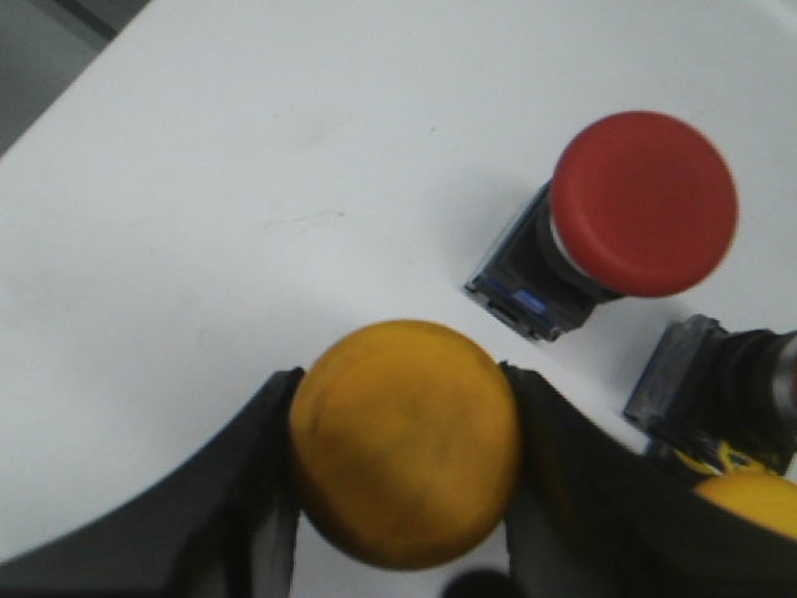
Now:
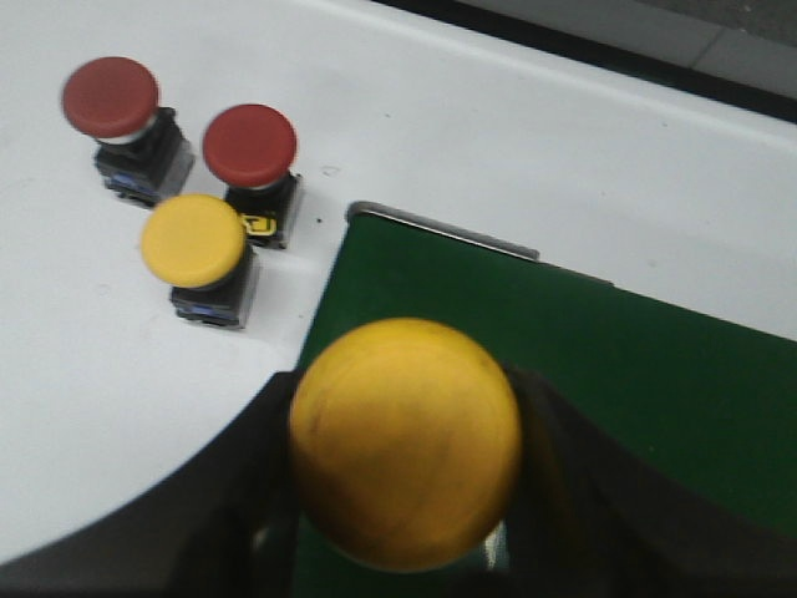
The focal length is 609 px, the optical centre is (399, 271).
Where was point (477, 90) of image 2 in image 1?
out of view
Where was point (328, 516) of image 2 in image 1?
on the gripper
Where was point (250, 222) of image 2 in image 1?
[741, 466]
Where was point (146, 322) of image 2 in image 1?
hidden
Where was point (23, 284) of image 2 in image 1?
hidden
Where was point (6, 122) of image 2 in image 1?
[328, 107]
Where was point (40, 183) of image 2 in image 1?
[358, 228]
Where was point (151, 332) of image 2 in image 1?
hidden
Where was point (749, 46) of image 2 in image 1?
out of view
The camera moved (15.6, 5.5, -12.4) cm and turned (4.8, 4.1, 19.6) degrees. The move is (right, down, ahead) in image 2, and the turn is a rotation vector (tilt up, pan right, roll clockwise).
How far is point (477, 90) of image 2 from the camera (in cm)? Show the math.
Match in image 1: out of view, so can't triangulate
Estimated depth ≈ 35.8 cm
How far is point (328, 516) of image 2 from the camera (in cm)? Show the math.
Match in image 1: it moves with the camera, so can't triangulate
Estimated depth ≈ 9.8 cm
